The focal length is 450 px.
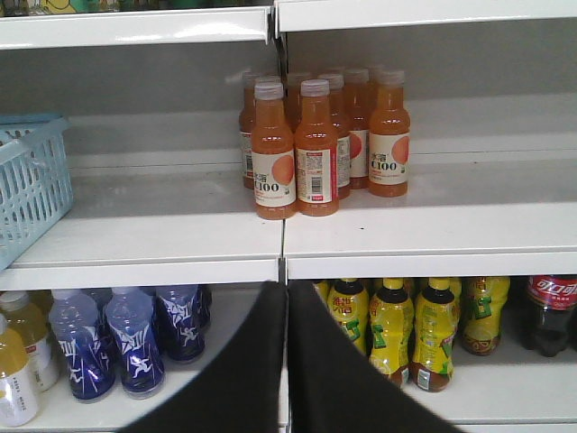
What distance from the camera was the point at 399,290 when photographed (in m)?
0.698

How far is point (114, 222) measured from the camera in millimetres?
703

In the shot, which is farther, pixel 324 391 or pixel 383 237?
pixel 383 237

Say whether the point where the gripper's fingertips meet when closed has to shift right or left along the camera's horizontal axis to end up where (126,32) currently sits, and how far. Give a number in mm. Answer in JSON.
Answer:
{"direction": "left", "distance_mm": 170}

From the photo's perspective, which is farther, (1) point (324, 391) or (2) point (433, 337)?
(2) point (433, 337)

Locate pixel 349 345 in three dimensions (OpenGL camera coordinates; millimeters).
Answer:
(11, -27, -87)

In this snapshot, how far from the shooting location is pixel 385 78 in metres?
0.691

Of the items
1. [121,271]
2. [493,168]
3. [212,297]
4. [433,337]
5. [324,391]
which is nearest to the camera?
[324,391]

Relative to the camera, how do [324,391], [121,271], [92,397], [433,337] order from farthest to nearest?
[92,397]
[433,337]
[121,271]
[324,391]

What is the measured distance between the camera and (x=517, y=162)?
866mm

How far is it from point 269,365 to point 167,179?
827 millimetres

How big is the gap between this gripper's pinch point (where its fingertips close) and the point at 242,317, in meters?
0.864

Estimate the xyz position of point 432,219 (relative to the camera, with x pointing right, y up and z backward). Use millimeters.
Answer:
(209, -20, -664)

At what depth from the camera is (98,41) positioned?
18.55 inches

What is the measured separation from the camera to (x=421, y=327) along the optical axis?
71.4 centimetres

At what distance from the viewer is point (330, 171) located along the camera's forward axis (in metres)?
0.666

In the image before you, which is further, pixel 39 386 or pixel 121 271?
pixel 39 386

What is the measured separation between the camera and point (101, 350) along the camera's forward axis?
752 mm

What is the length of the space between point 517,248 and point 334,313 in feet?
0.966

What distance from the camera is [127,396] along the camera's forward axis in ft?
2.529

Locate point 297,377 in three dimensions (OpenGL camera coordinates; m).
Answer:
(0.001, -0.035, -0.093)

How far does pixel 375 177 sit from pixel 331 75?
18.1cm

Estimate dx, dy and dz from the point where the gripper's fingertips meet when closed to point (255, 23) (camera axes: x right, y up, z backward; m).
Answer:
(-0.036, 0.220, -0.349)

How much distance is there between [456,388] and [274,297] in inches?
29.94

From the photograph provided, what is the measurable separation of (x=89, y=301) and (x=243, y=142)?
35.7 cm

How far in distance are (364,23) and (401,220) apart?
0.996 ft

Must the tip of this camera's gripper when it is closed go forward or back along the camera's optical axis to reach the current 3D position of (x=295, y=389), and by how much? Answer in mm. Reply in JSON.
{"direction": "back", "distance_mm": 25}
